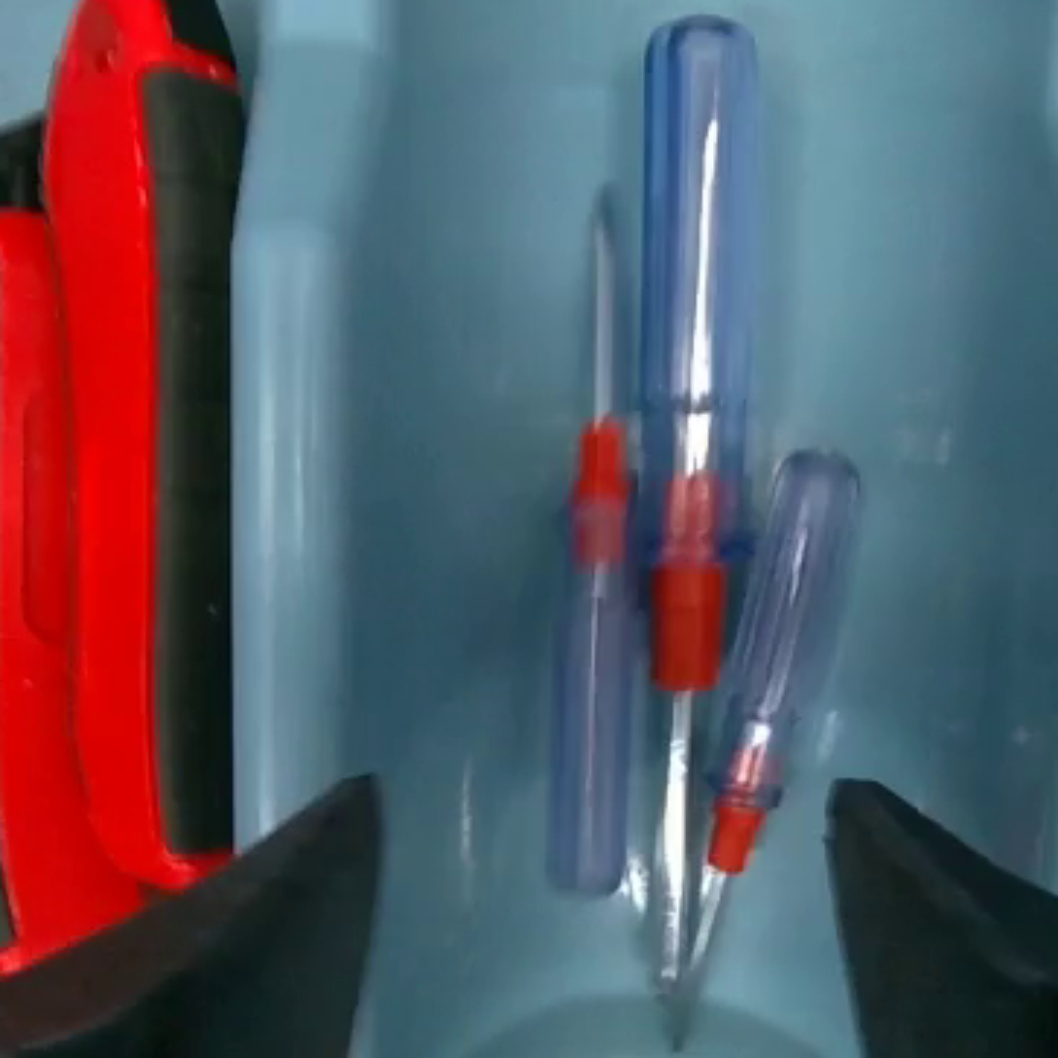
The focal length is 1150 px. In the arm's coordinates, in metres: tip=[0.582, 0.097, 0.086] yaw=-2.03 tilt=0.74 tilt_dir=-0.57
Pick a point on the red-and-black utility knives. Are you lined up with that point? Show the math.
Red-and-black utility knives: pixel (138, 359)
Going straight down, the gripper lands at: (570, 710)
Offset right in the image: about -0.064 m
Offset up in the image: about 0.061 m
Image right, in the arm's axes = (cos(yaw), sin(yaw)) = (cos(-2.03), sin(-2.03)) = (-0.443, -0.896)
Image up, in the arm's axes = (-sin(yaw), cos(yaw)) = (0.896, -0.443)
Move = offset right * image right + offset up * image up = -0.064 * (-0.443, -0.896) + 0.061 * (0.896, -0.443) = (0.083, 0.030) m
Target = tip + move = (0.582, 0.097) + (0.083, 0.030) = (0.665, 0.127) m
Length of the move = sqrt(0.083^2 + 0.030^2) = 0.088 m
Lined up (within 0.02 m)? 0.088 >= 0.02, so no
